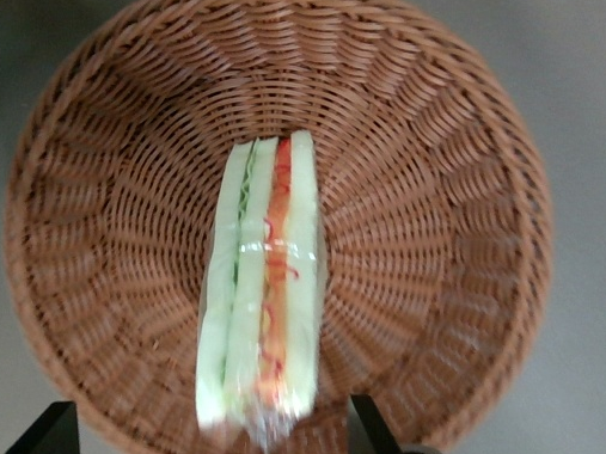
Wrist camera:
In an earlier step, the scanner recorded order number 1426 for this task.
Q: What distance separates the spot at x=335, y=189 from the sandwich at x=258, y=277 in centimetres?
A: Approx. 9.6 centimeters
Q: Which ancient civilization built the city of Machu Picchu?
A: The Inca civilization.
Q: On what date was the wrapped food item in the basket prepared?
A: The photo does not show when it was prepared.
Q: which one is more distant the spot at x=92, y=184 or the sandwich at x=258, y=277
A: The spot at x=92, y=184
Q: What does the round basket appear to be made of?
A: Woven wicker or a similar material.
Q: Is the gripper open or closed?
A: It is open.
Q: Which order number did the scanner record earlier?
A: The scanner recorded order number 1426.
